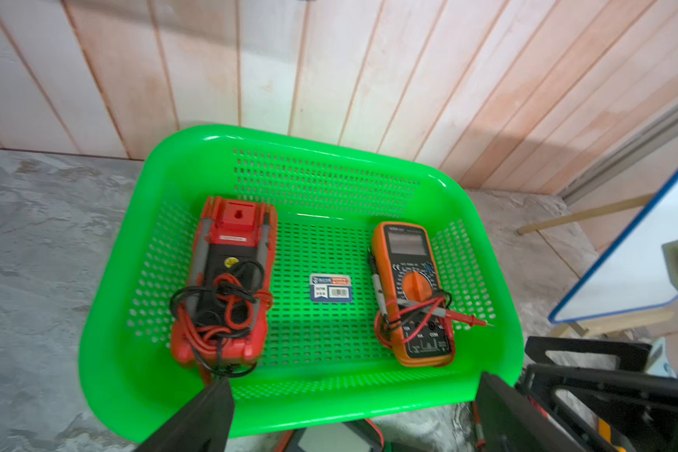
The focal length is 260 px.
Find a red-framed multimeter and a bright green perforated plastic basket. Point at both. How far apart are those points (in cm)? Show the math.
Red-framed multimeter: at (349, 445), depth ≈ 23.7 cm
Bright green perforated plastic basket: at (271, 167), depth ≈ 31.3 cm
Offset in the image plane ≈ 27.1 cm
Depth offset = 31.3 − 23.7 = 7.6 cm
Total distance = √(offset in the image plane² + depth offset²) = √(27.1² + 7.6²) = 28.1 cm
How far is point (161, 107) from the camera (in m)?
0.307
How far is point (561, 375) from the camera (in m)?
0.142
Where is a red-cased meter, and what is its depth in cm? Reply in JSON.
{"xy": [219, 308], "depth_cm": 22.1}
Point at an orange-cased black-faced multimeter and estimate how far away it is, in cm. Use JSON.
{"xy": [417, 331], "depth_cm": 28.0}
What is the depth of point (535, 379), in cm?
14.8
